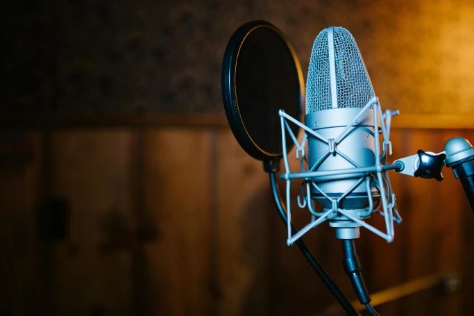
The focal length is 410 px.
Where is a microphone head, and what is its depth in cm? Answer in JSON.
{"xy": [344, 76], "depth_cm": 41.3}
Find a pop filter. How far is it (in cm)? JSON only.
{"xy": [261, 88], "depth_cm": 46.6}
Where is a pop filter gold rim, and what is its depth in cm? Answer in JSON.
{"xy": [234, 88], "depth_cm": 41.5}
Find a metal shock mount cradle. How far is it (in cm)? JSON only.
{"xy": [351, 173], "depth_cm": 35.9}
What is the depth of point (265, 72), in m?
0.478
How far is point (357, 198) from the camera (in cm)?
37.6
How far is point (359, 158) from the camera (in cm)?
38.4
